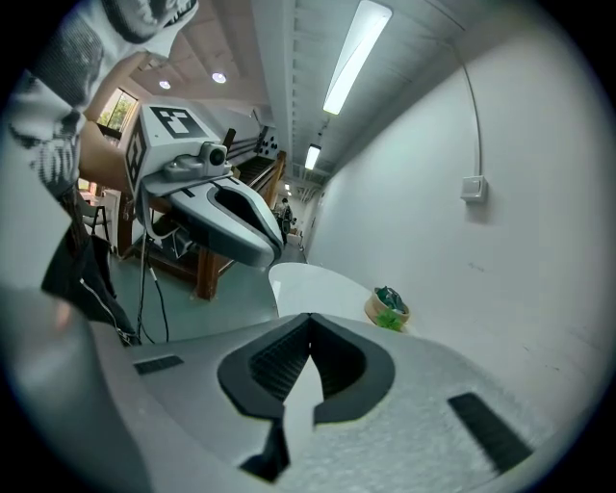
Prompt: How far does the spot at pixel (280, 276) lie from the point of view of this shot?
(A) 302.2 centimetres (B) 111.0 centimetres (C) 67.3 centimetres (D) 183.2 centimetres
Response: (C)

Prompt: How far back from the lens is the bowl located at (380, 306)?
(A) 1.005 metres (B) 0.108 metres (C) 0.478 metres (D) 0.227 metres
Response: (C)

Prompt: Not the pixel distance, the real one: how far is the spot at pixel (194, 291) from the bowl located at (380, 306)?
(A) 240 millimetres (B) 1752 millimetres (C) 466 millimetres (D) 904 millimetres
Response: (B)

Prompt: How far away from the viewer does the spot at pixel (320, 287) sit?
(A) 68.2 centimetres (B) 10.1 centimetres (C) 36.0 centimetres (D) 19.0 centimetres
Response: (A)

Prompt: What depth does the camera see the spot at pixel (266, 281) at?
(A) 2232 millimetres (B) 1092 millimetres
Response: (A)

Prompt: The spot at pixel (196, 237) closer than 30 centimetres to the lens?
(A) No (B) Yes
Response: (B)

